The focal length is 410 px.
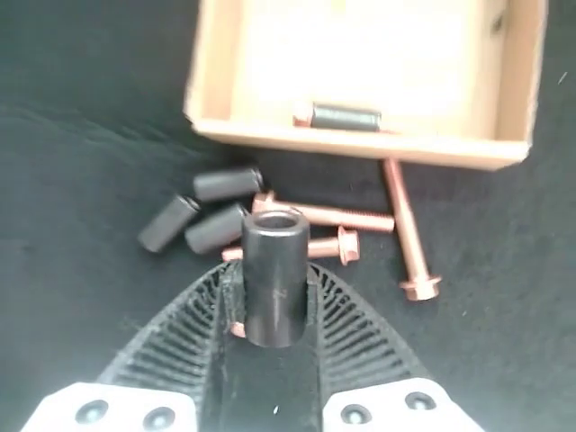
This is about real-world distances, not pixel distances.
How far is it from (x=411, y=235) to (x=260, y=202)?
0.281 feet

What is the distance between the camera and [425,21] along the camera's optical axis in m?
0.23

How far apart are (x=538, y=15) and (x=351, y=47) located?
93mm

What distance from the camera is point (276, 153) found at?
24.6 cm

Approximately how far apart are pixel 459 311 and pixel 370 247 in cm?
5.7

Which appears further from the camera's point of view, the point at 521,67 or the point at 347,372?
the point at 521,67

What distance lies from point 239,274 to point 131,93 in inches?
7.64

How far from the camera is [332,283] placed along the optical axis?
122 mm

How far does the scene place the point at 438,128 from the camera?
0.741ft

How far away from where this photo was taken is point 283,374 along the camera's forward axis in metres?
0.24

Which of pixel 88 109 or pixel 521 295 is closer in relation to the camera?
pixel 521 295

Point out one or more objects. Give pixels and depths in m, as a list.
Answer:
- sleeve (274, 257): 0.113 m
- cardboard box (360, 143): 0.189 m

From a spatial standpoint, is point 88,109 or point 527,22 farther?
point 88,109

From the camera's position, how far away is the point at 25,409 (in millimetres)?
276

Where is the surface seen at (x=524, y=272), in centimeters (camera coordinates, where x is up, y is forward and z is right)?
(-3.3, 21.5, 12.6)

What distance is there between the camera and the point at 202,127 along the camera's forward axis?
202mm

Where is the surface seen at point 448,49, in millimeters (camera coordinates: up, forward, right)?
(88, 225, 91)

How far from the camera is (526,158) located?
0.22m
